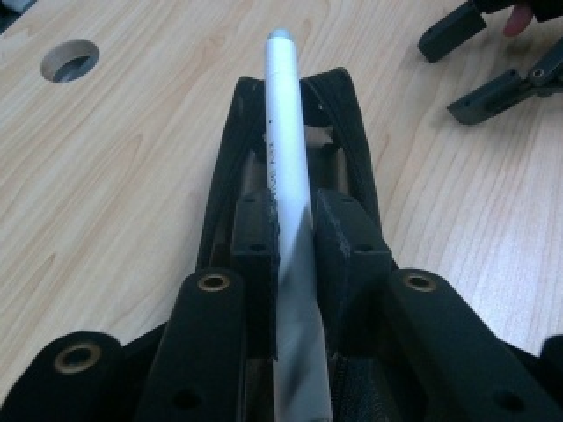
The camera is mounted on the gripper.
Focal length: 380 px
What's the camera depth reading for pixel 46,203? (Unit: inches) ~9.6 inches
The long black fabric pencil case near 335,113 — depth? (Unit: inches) ~7.0 inches
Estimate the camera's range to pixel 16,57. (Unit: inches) ~12.2 inches
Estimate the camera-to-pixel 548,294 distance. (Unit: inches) ~8.1 inches
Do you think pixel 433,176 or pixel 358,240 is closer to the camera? pixel 358,240
